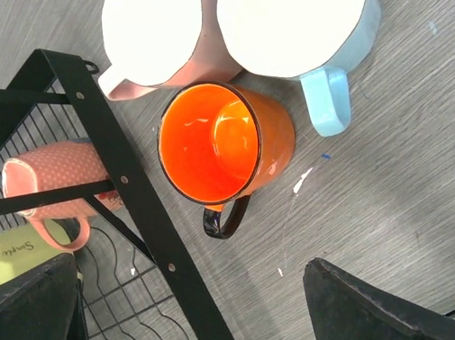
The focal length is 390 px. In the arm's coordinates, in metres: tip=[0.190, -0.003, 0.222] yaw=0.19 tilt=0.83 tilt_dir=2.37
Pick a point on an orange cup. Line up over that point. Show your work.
Orange cup: pixel (225, 142)
Where the gripper would land: (327, 187)
Offset right in the image ≈ -0.092 m
Offset up in the image ≈ 0.035 m
Image right, in the arm's axes = (cos(yaw), sin(yaw)) = (cos(0.19), sin(0.19)) = (0.982, 0.189)
Image up, in the arm's axes = (-sin(yaw), cos(yaw)) = (-0.189, 0.982)
Move = offset right × image right + offset up × image up = -0.092 × (0.982, 0.189) + 0.035 × (-0.189, 0.982) = (-0.097, 0.017) m
New position = tip + move = (0.190, -0.003) + (-0.097, 0.017) = (0.093, 0.014) m
Distance to move = √((-0.097)² + 0.017²) = 0.098 m
Lined up before the move (within 0.02 m)? 0.098 ≥ 0.02, so no
